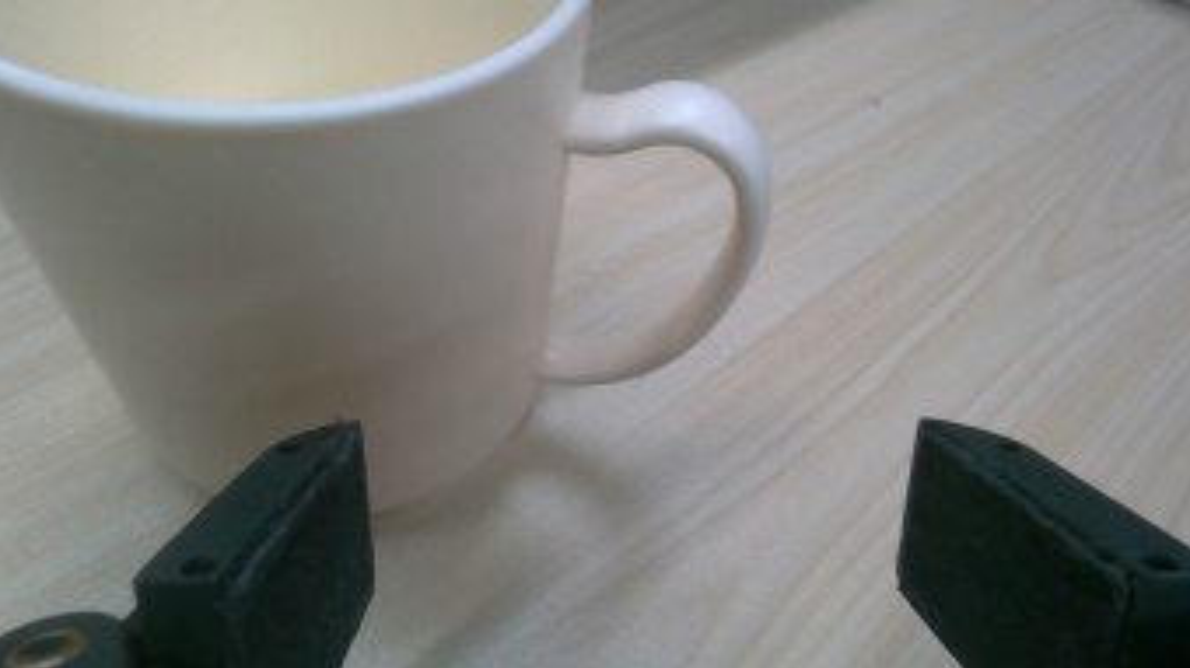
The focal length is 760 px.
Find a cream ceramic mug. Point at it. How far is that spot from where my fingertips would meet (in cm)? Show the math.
Where the fingertips would meet: pixel (628, 470), depth ≈ 11.4 cm
Cream ceramic mug: pixel (271, 166), depth ≈ 7.6 cm
Ahead = object depth - fingertip depth = 7.6 - 11.4 = -3.8 cm
Right of the fingertips ≈ -3.9 cm
Down from the fingertips ≈ -3.3 cm
Distance = √(ahead² + right² + down²) = √((-3.8)² + (-3.9)² + (-3.3)²) = 6.4 cm
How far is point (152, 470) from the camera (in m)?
0.15
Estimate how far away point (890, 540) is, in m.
0.16
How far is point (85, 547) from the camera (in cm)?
13.8
